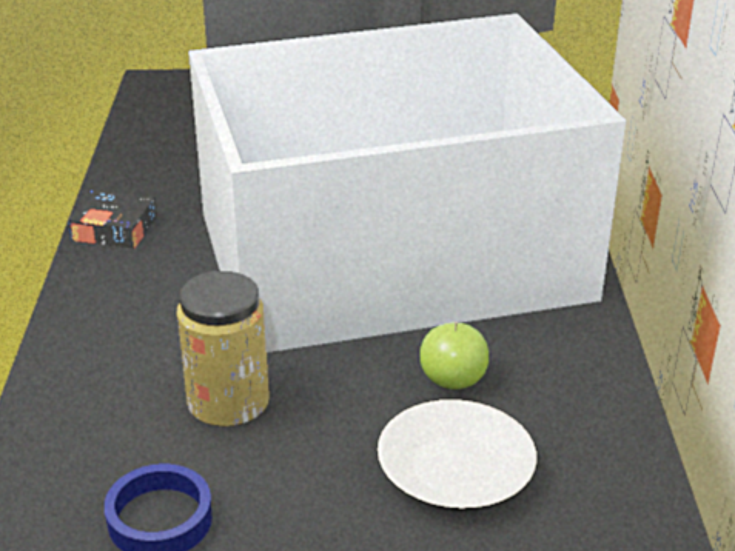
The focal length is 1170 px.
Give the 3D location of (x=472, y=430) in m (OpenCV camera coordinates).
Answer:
(0.099, 0.147, 1.116)

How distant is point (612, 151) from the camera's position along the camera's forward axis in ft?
3.948

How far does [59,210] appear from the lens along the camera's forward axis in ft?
9.433

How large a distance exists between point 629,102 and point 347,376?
2.597 ft

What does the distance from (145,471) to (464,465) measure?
29.2 cm

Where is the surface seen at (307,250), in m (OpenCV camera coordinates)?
(-0.061, -0.026, 1.172)

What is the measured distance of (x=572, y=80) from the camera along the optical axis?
127.0 cm

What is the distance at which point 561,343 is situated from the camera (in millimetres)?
1243

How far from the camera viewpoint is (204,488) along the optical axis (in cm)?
102.4

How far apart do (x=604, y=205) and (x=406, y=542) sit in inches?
17.24

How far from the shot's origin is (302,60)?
1373mm

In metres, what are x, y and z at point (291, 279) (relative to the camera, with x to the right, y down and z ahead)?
(-0.077, 0.004, 1.186)

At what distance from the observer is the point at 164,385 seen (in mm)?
1181

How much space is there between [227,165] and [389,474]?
0.336 metres

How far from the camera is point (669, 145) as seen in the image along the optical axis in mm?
1551

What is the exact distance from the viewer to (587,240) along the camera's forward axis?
4.129 feet
